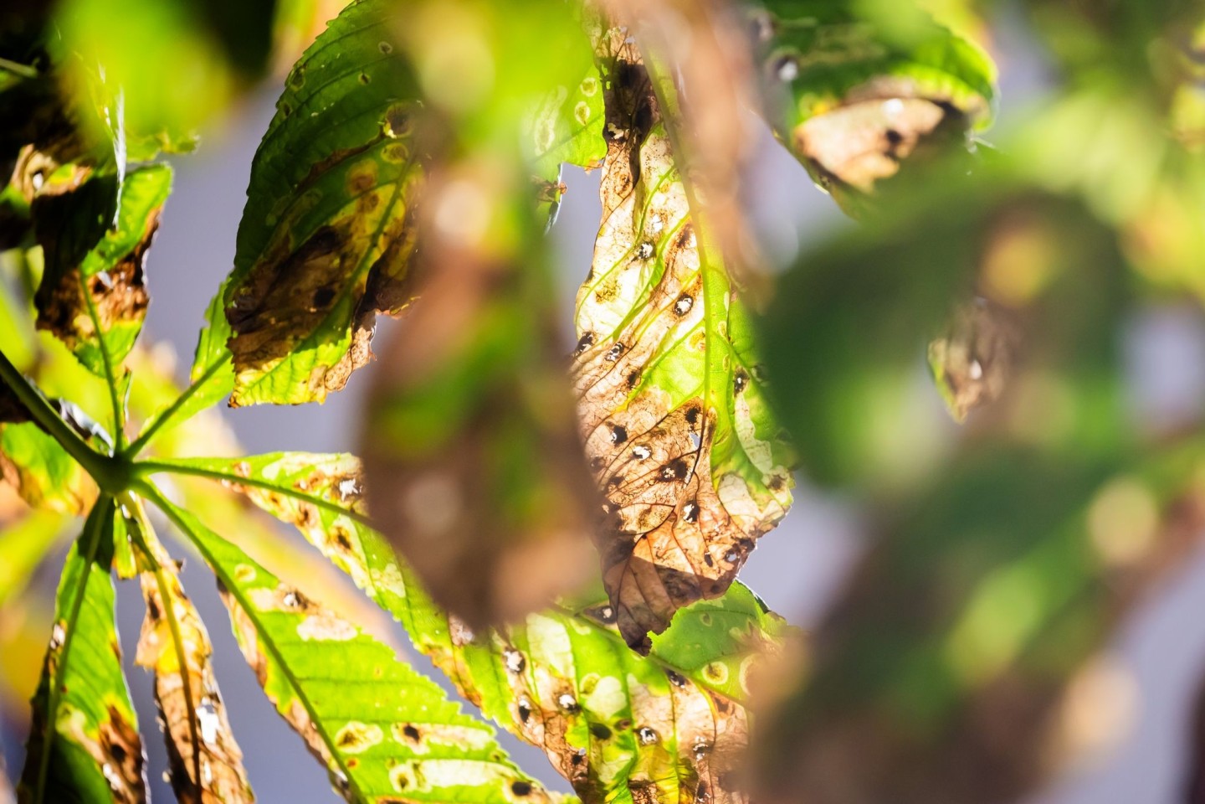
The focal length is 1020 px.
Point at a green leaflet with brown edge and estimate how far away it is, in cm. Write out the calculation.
Location: (669, 378)
Edge pixels: (621, 36), (693, 600)
Size in pixels = sqrt((693 - 621)^2 + (600 - 36)^2) = 569 px
Actual size ≈ 11.0 cm
Depth = focal length * actual size / size in pixels = 1020 * 11.0 / 569 = 19.7 cm
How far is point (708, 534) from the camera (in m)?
0.19
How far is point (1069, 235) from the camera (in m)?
0.10
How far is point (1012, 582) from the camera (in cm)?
9.3
